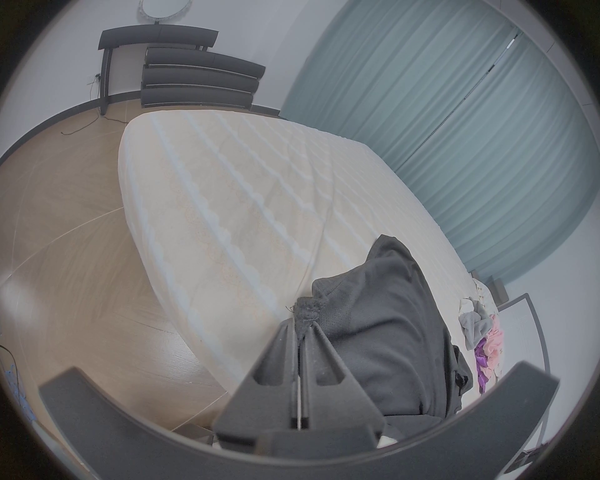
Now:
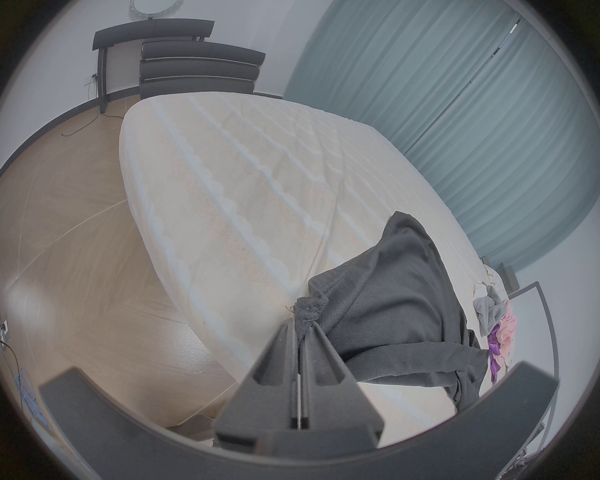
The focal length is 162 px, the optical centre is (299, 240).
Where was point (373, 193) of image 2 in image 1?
[360, 217]
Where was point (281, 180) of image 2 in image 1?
[273, 208]
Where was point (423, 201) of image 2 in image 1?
[411, 220]
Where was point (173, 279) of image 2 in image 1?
[173, 301]
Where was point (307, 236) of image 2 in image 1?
[294, 263]
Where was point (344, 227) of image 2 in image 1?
[329, 252]
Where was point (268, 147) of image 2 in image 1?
[262, 173]
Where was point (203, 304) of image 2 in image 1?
[200, 325]
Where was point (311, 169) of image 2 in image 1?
[302, 195]
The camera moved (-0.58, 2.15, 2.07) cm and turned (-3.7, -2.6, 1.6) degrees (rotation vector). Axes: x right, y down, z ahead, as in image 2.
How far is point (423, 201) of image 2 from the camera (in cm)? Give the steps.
Same point in image 1: (411, 220)
Lens distortion: too large to triangulate
Depth ≈ 55.0 cm
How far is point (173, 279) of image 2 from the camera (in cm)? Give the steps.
Same point in image 1: (173, 301)
Lens distortion: too large to triangulate
Depth ≈ 12.8 cm
